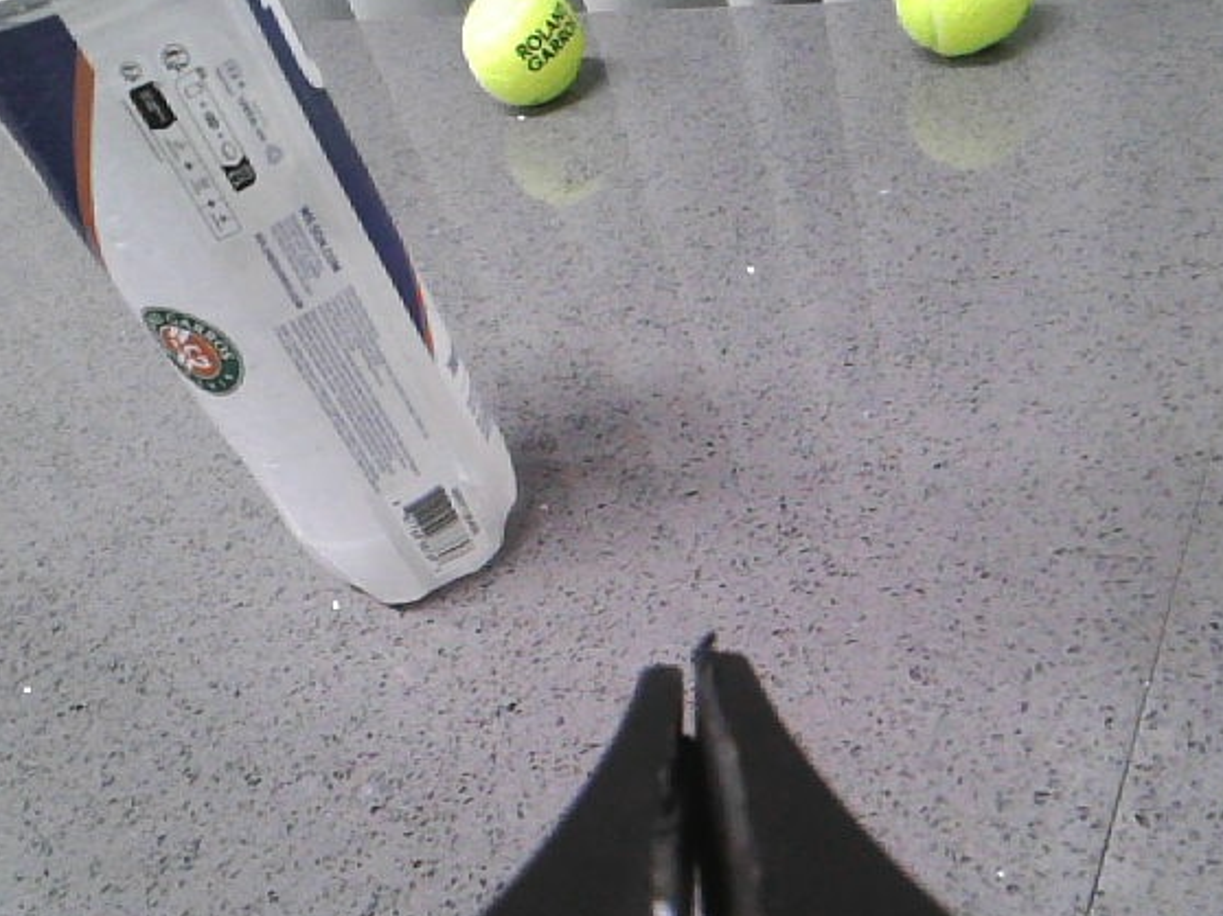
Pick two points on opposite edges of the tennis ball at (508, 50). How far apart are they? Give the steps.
Real size ≈ 6.5 cm
Opposite edges: (473, 74), (572, 8)
Size in pixels = sqrt((572 - 473)^2 + (74 - 8)^2) = 119 px
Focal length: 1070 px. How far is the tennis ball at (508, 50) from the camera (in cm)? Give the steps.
Depth = focal length * real size / size in pixels = 1070 * 6.5 / 119 = 58.4 cm
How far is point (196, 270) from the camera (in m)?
0.252
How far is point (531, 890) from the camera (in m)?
0.073
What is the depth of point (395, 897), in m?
0.274
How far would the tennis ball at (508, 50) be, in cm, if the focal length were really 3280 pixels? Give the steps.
Depth = focal length * real size / size in pixels = 3280 * 6.5 / 119 = 179.2 cm
